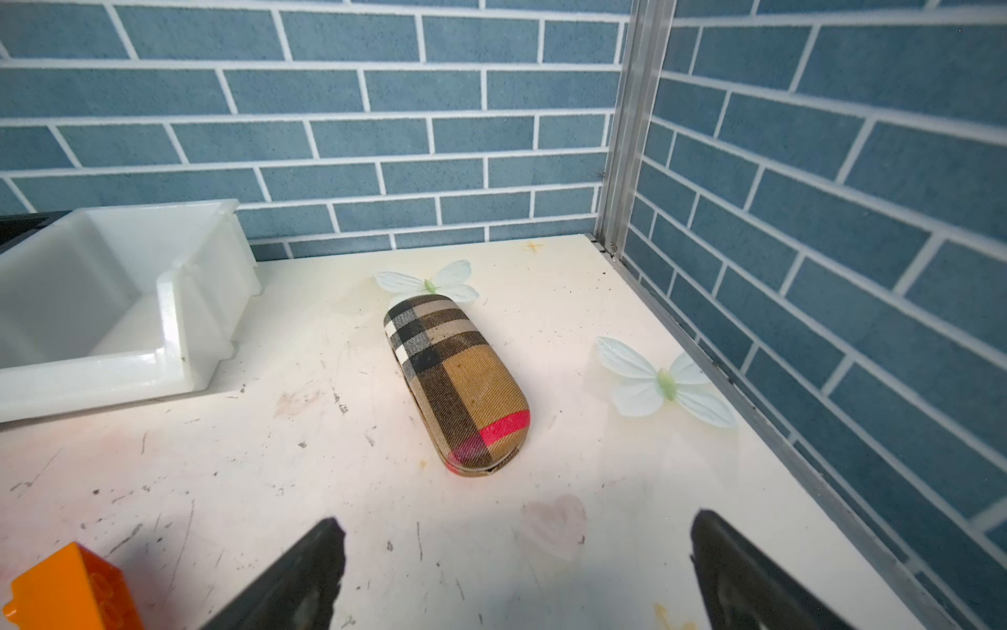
sensor-to-plaid case distance: 22.6 centimeters
the plaid case @ <467, 392> to the back white container @ <127, 287> dist: 35.4 centimeters
required jaw opening for the plaid case: 6.1 centimeters
